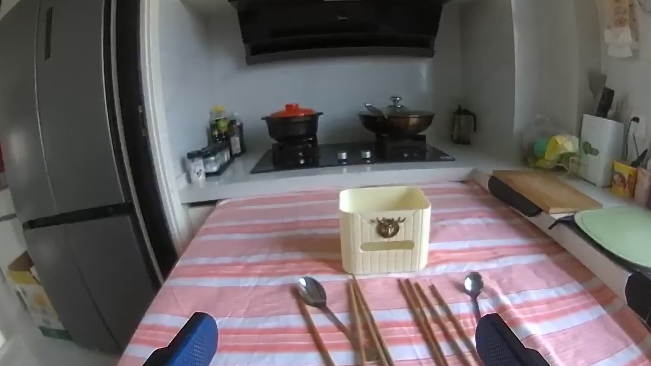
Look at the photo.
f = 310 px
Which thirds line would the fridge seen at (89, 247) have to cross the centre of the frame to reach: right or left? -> right
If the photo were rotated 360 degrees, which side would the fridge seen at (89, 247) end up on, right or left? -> left
